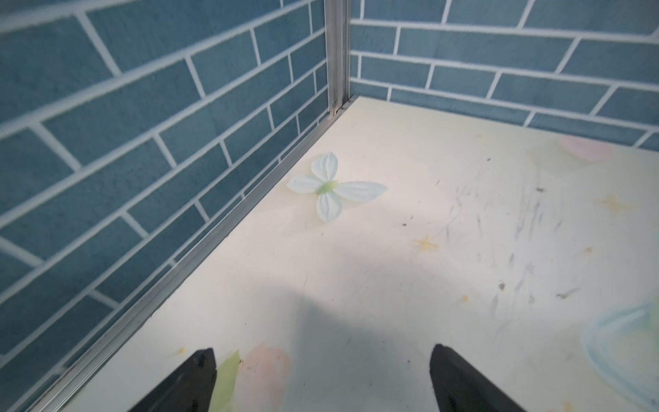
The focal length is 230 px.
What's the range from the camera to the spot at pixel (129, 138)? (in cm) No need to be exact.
I'd estimate 20 cm.
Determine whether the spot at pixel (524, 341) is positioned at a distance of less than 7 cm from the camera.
no
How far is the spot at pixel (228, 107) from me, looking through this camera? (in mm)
Roughly 275 mm from the viewpoint.
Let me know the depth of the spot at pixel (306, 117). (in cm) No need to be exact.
38 cm or so.
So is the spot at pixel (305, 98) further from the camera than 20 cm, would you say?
yes
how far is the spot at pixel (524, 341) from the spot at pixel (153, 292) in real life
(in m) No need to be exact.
Straight line: 0.31 m.
